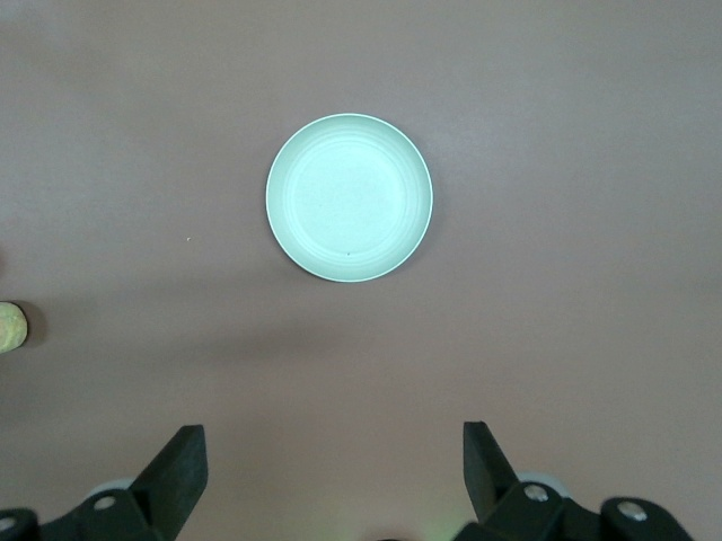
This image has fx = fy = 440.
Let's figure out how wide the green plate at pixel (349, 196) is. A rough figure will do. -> 23 centimeters
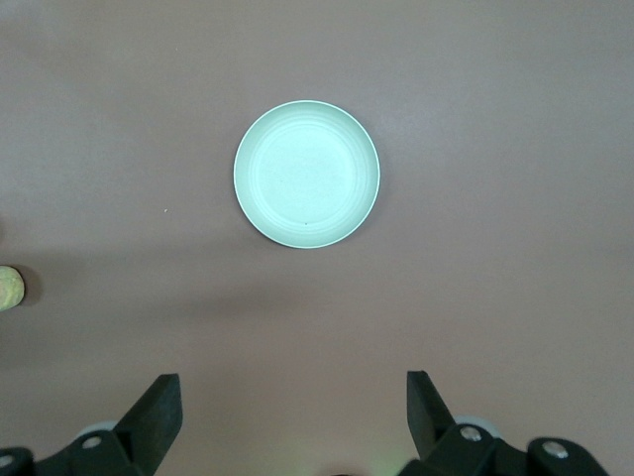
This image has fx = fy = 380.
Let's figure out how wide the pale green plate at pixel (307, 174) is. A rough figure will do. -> 23 centimeters
